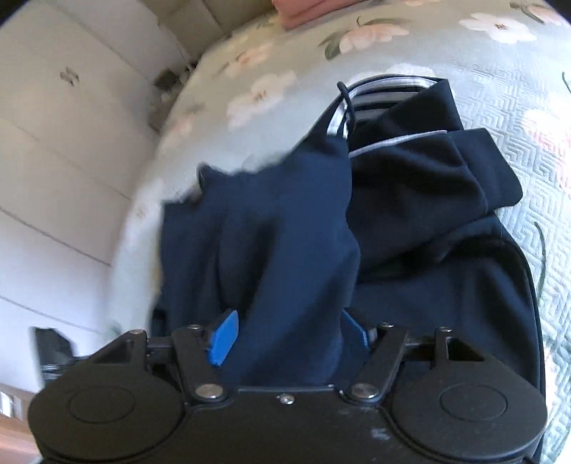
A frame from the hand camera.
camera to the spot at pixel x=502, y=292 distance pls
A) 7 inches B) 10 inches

A)

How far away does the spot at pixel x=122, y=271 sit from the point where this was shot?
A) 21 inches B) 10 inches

A)

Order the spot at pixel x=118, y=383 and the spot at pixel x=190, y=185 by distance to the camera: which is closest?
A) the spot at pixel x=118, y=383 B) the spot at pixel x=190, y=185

A)

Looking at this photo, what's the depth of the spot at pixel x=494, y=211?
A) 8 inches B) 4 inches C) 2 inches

A)

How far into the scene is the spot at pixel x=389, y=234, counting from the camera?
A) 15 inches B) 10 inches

B)

